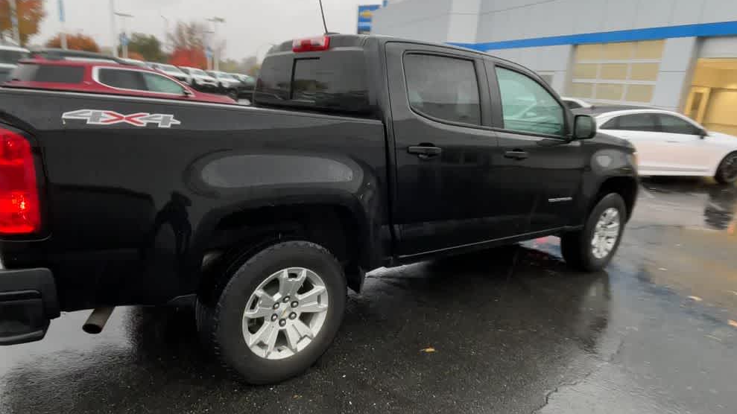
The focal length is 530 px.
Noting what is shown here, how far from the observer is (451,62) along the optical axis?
3.96 meters

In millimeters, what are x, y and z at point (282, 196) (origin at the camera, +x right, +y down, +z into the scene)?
(-468, -56, 2866)

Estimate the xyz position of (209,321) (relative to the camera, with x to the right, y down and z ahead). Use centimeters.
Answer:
(-85, 61, 280)

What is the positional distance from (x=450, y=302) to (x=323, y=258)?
1.83m

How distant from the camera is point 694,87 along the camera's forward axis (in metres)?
15.8

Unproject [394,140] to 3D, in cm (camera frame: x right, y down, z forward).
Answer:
(17, -42, 340)

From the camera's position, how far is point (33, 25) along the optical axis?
200ft

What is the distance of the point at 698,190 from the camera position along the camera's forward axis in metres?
11.0

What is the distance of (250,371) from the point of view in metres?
2.96

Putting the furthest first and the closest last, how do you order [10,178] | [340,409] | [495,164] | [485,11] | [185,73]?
[185,73]
[485,11]
[495,164]
[340,409]
[10,178]

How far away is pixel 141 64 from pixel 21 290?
16.3 metres

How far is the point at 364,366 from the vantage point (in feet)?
11.2

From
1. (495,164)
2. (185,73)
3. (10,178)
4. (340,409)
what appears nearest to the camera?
(10,178)

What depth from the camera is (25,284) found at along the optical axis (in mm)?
2301

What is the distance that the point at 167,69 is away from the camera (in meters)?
32.7

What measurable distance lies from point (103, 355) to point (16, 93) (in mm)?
1836

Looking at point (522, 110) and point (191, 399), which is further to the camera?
point (522, 110)

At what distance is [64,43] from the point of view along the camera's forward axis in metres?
52.4

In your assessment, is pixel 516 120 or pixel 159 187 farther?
pixel 516 120

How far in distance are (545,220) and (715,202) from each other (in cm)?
721

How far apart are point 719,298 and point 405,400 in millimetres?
3716

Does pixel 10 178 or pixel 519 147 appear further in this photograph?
pixel 519 147

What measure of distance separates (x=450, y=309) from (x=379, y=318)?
0.64 m
